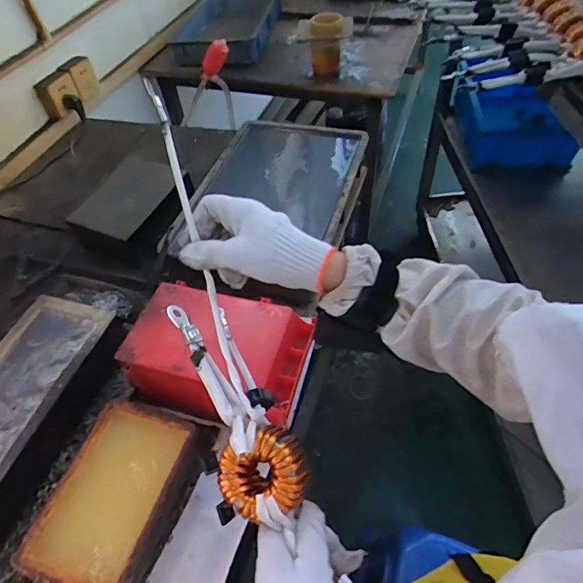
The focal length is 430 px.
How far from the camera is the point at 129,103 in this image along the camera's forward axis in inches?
56.11

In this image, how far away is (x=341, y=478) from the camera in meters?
1.467

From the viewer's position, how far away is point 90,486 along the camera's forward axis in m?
0.532

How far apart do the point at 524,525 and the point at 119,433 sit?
1.189m

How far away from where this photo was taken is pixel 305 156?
1.007 metres

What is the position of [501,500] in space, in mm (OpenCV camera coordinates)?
(620, 615, 1260)

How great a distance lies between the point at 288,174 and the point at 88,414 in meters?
0.690

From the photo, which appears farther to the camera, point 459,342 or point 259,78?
point 259,78

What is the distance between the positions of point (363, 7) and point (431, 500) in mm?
1748

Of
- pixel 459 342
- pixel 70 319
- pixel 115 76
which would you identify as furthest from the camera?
pixel 115 76

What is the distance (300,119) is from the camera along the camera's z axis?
8.432ft

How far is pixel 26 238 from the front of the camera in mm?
835

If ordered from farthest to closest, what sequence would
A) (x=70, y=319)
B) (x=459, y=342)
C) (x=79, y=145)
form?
(x=79, y=145) → (x=70, y=319) → (x=459, y=342)

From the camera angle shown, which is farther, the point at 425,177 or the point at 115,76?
the point at 425,177

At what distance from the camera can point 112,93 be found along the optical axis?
1.396m

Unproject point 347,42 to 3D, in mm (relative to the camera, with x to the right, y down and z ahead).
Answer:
(197, -869, 1491)

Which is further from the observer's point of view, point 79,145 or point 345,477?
point 345,477

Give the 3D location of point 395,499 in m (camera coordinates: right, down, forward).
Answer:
(0.342, 0.687, 1.411)

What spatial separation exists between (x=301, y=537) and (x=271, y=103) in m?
2.357

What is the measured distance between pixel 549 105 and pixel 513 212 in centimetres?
35.8

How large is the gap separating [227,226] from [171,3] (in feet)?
4.861

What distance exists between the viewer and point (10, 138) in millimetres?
1040

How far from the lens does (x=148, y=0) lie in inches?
54.39
